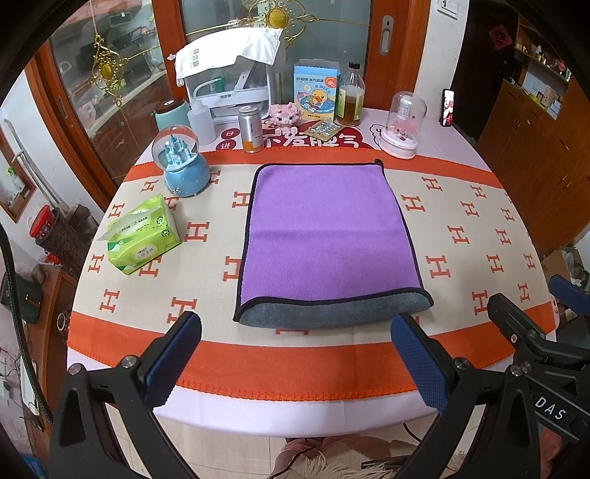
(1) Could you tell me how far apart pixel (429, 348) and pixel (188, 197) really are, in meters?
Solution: 0.485
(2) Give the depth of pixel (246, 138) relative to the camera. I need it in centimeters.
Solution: 48.0
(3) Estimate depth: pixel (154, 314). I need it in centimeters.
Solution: 31.0
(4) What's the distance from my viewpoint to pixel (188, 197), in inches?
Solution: 17.4
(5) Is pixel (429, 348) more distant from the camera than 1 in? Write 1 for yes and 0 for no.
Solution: 1
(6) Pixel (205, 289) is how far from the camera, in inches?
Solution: 13.2
